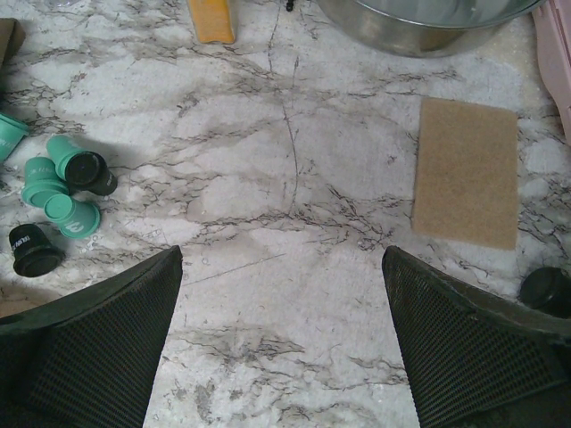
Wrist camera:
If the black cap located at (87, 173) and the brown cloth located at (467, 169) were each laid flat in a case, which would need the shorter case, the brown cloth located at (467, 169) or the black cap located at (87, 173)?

the black cap

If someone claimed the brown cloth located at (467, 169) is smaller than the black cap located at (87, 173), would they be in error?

yes

